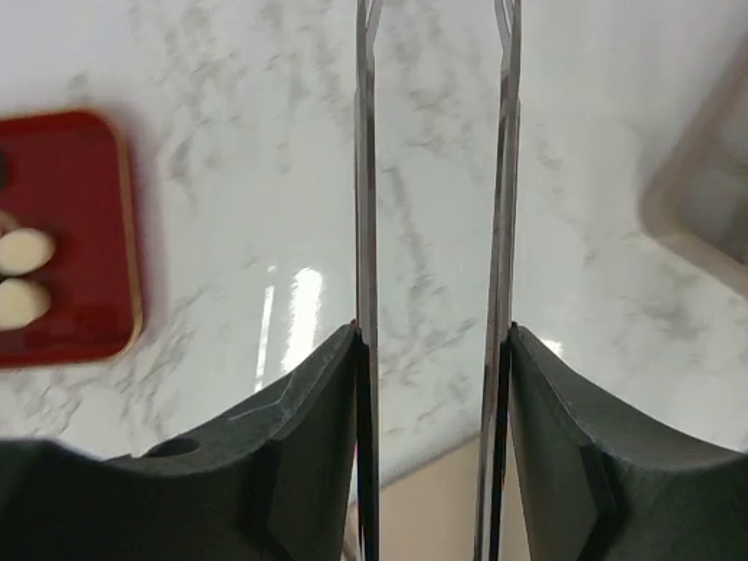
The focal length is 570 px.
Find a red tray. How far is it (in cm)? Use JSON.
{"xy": [69, 172], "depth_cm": 38.3}
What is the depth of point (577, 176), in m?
0.351
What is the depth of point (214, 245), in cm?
37.5
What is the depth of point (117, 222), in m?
0.380
